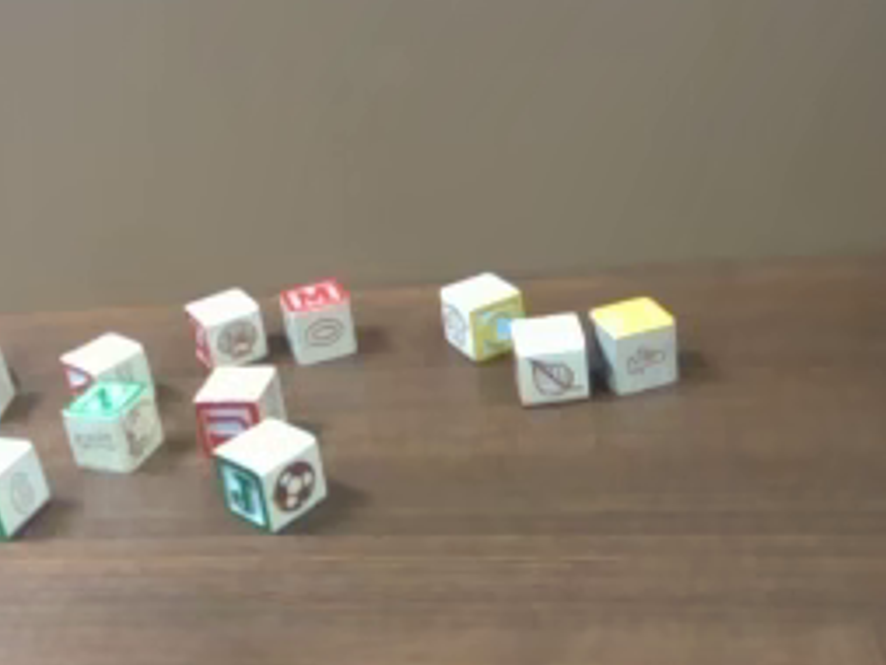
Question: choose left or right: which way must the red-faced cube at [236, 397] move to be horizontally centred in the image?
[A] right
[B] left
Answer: [A] right

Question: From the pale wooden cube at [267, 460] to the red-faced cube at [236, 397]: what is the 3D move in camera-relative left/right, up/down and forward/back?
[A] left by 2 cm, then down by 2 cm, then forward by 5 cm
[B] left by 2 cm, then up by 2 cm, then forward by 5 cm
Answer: [B] left by 2 cm, then up by 2 cm, then forward by 5 cm

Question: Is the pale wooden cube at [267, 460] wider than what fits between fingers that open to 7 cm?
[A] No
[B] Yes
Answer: [A] No

